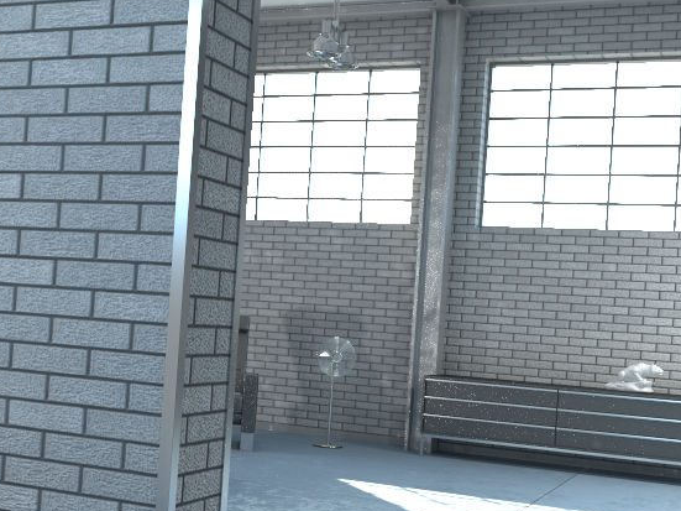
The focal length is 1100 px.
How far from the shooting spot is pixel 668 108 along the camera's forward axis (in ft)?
31.3

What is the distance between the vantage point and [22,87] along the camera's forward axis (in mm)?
2776

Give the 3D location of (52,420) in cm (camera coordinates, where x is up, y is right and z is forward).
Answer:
(-41, -72, 267)

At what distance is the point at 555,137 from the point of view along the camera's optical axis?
9.85m

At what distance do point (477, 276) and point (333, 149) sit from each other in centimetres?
194

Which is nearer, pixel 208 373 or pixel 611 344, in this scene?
pixel 208 373

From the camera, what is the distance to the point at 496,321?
970 centimetres

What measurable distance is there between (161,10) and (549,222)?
752cm

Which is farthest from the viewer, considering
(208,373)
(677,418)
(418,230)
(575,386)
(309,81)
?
(309,81)

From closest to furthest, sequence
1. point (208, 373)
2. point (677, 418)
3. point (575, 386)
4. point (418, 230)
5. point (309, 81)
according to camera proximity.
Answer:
1. point (208, 373)
2. point (677, 418)
3. point (575, 386)
4. point (418, 230)
5. point (309, 81)

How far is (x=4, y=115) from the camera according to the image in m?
2.79

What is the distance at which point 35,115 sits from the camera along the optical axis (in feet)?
9.04

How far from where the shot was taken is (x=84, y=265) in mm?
2668

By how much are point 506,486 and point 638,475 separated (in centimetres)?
174

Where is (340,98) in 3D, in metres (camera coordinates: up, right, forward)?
(1.50, -0.01, 10.61)

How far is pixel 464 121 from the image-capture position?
9.95 meters

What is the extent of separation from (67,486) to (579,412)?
22.2 ft

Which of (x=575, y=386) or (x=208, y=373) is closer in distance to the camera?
(x=208, y=373)

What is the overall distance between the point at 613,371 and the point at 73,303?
7.32 m

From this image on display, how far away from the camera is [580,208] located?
972 cm

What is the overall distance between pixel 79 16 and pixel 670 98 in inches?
301

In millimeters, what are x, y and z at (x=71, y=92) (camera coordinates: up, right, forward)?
(407, -673, 2721)

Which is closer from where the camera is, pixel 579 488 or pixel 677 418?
pixel 579 488
